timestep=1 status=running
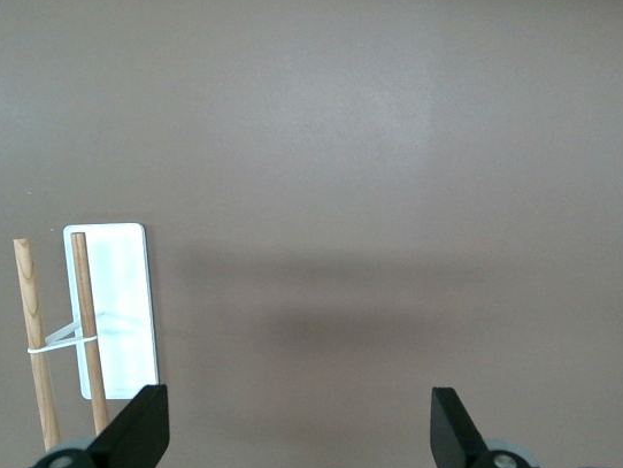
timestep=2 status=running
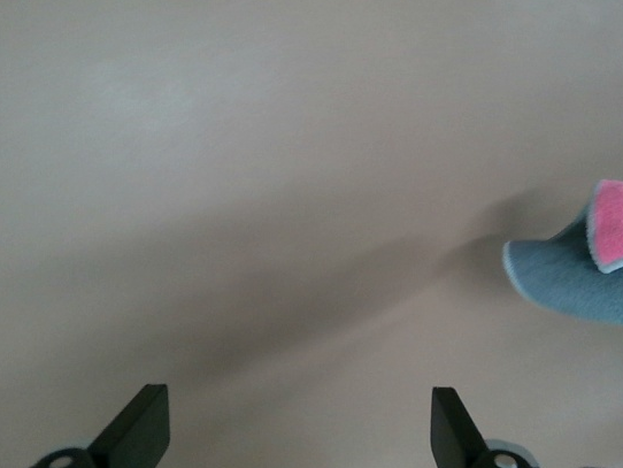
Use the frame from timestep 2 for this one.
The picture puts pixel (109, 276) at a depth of 0.381m.
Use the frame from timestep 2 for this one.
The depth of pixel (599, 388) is 0.551m.
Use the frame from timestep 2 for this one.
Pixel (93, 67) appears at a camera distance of 0.354m.
